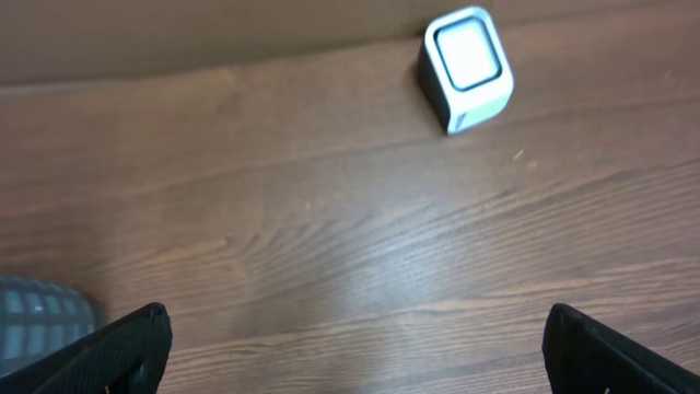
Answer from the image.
Q: What's the depth of the surface at (571,280) in this frame, in inches? Just the number.
A: 16.7
Q: Given the surface at (516,72) and the surface at (674,356), return the one closer to the camera.
A: surface at (674,356)
Q: what depth is the surface at (468,51) at
[inches] Just the number.
A: 16.8
Q: What's the length of the vector from the surface at (516,72) to the surface at (333,184), in inches? Just the number.
A: 12.3
Q: Estimate depth: the surface at (333,184). [inches] Just the number.
A: 18.2
Q: Am I right that the surface at (447,24) is closer to the camera than the surface at (235,54), or not? (yes/no)
A: Yes.
